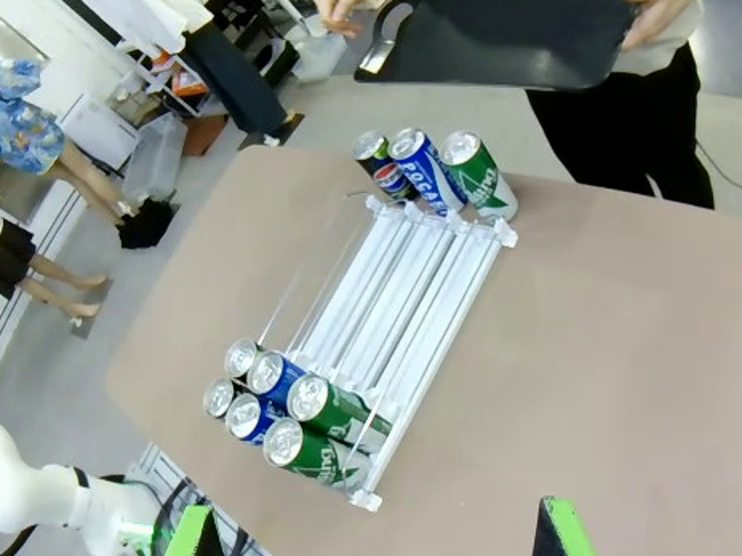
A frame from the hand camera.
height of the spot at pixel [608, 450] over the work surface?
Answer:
about 0.000 m
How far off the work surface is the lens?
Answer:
about 0.572 m
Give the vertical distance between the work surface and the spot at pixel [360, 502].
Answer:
about 0.019 m
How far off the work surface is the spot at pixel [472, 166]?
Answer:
about 0.116 m
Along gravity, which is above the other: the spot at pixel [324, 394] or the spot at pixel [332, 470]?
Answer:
the spot at pixel [324, 394]
